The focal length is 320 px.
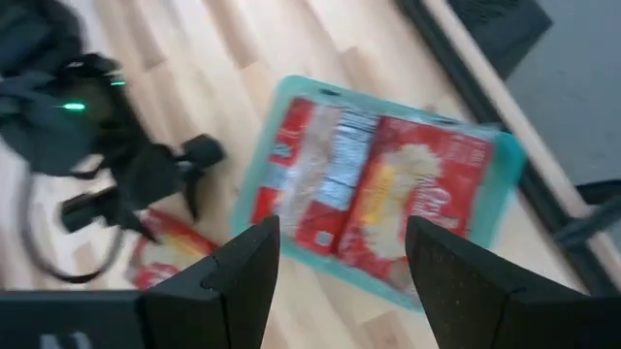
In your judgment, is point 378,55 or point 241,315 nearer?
point 241,315

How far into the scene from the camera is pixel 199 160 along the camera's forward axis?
390mm

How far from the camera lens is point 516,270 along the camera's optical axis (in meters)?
0.068

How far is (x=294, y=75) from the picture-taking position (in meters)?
0.402

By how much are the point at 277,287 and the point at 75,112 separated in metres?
0.263

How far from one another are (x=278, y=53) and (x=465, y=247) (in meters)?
0.386

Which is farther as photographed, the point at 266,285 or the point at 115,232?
the point at 115,232

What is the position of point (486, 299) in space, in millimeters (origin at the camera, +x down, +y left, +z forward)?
(25, -35, 64)

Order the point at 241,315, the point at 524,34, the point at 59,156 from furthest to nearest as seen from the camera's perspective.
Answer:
the point at 524,34, the point at 59,156, the point at 241,315

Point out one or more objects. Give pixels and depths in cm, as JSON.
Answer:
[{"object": "teal basket", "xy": [505, 154], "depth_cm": 30.7}]

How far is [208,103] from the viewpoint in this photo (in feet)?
1.400

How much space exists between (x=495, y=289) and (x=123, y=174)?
1.142 feet

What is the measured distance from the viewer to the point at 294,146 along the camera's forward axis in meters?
0.345

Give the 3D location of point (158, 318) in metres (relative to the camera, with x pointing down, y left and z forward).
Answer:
(0.017, 0.019, 0.037)

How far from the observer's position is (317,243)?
1.068 feet

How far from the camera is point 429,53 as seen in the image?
1.187 feet

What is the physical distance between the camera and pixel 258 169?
1.183ft

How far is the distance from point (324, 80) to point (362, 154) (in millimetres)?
122
